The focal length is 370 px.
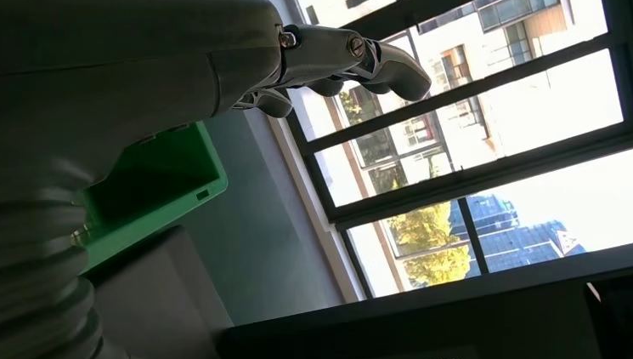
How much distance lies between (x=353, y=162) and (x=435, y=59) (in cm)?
102.3

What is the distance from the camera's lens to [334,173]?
3136mm

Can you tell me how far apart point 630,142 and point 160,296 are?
305.7cm

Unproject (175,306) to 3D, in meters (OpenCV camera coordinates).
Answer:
(-0.153, 0.138, 0.399)

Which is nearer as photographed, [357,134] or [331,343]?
[331,343]

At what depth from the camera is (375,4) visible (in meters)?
2.756

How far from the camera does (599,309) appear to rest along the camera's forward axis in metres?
0.296

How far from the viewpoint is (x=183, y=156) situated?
41.7cm

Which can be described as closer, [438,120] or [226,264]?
[226,264]

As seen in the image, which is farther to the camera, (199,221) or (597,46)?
(597,46)

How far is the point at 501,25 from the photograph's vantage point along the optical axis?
2553 millimetres

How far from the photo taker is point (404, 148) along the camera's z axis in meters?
2.953

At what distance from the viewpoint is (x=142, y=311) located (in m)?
0.358

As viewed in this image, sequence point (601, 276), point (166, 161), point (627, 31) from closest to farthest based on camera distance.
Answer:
point (601, 276), point (166, 161), point (627, 31)

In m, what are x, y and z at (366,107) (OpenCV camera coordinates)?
(0.405, -0.577, 2.945)

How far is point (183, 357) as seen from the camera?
15.18 inches

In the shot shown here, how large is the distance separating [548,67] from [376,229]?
181.4 cm

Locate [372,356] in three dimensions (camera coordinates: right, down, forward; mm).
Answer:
(59, 184, 378)

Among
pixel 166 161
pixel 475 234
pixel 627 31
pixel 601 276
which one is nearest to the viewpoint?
pixel 601 276

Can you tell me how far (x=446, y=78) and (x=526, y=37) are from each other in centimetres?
59.1

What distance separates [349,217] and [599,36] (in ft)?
7.126

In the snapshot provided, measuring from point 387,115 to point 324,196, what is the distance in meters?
0.846

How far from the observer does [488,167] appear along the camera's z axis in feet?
9.102
